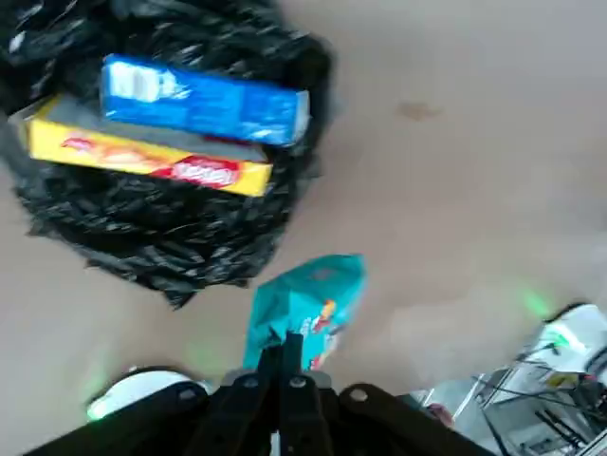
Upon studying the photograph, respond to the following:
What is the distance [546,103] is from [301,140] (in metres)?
0.380

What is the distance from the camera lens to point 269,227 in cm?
45.9

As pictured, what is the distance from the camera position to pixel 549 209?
0.667 m

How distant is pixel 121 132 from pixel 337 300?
9.75 inches

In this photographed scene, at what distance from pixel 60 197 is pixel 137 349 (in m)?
0.299

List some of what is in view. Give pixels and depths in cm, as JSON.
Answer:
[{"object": "teal box", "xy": [309, 305], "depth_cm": 15.6}]

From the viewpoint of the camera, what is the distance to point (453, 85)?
1.528ft

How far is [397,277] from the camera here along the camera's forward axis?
661mm

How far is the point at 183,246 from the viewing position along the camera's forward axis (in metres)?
0.460

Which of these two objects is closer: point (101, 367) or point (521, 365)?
point (101, 367)

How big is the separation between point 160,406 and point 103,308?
0.498 metres

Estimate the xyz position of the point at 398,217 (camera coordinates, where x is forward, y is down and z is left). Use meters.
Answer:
(0.574, -0.025, -0.146)

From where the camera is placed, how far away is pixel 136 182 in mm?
421

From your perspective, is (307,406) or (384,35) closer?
(307,406)

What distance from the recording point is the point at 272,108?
0.359 meters

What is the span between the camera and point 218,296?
570 mm

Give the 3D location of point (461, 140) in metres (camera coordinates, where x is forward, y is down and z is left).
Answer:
(0.518, -0.132, -0.221)
